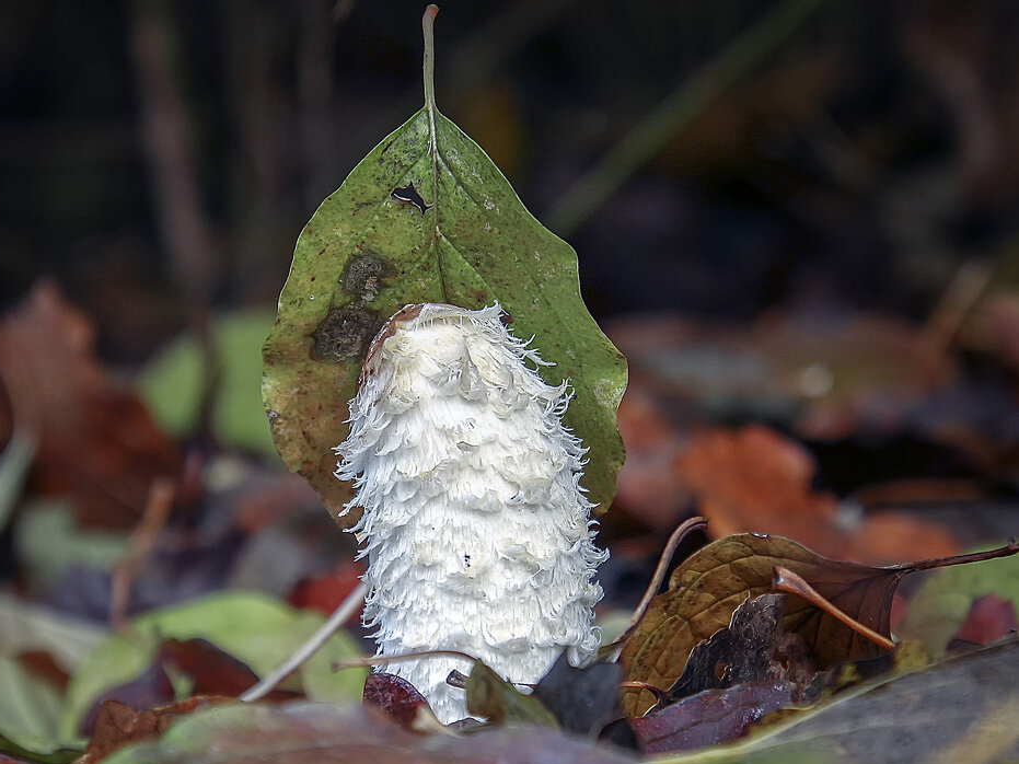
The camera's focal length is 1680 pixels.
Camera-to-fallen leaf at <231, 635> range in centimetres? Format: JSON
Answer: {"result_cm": 33.6}
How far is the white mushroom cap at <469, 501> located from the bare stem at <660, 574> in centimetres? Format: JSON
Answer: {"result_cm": 3.2}
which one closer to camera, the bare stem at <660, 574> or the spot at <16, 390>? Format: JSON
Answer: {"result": "bare stem at <660, 574>"}
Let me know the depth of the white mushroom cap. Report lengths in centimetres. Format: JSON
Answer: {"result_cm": 25.2}
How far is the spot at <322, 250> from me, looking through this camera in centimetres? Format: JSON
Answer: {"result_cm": 24.8}
